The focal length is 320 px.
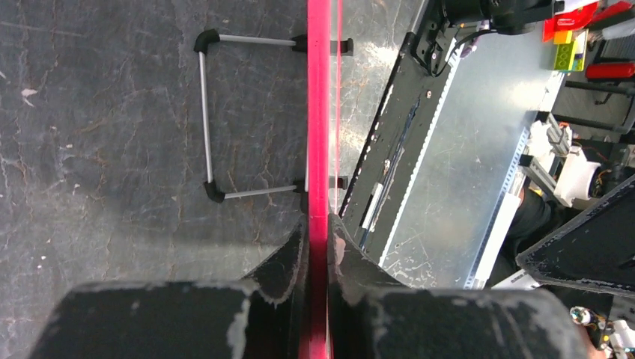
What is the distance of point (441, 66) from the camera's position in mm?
490

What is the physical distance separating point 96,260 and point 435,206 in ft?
1.661

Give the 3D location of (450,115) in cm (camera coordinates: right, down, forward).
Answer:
(21.7, -11.0, 54.8)

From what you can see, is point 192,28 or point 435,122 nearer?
point 192,28

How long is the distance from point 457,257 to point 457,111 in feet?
1.053

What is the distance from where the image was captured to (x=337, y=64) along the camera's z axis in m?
0.370

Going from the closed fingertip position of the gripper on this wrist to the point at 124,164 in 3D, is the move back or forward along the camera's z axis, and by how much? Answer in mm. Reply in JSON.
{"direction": "forward", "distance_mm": 120}

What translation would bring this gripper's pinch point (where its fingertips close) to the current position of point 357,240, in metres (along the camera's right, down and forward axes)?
(0.054, 0.070, 0.329)

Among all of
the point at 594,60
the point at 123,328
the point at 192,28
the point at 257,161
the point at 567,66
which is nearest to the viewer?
the point at 123,328

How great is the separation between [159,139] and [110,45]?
79mm

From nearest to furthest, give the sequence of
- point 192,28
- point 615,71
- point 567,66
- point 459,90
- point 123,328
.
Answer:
point 123,328 → point 192,28 → point 459,90 → point 567,66 → point 615,71

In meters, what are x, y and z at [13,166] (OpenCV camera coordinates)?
(-0.219, -0.010, 0.228)

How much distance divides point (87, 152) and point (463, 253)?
69.1 centimetres

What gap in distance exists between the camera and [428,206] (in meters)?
0.572

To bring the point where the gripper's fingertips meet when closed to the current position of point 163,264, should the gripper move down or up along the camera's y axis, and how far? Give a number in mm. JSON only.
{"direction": "down", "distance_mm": 62}

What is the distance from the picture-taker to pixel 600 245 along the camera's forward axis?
134mm

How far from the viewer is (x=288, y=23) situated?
0.330m

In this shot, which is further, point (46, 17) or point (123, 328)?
point (46, 17)

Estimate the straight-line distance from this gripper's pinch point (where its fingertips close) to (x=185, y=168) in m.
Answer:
0.200

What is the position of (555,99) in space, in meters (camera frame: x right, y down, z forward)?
(0.607, -0.213, 0.835)

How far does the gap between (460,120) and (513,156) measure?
0.273m

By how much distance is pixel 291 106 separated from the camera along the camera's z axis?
1.168 feet

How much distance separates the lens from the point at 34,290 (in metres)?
0.252

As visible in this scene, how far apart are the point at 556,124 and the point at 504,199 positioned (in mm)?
246

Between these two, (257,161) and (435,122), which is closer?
(257,161)

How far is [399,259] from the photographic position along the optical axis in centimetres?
55.5

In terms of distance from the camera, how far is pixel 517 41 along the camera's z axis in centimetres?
63.3
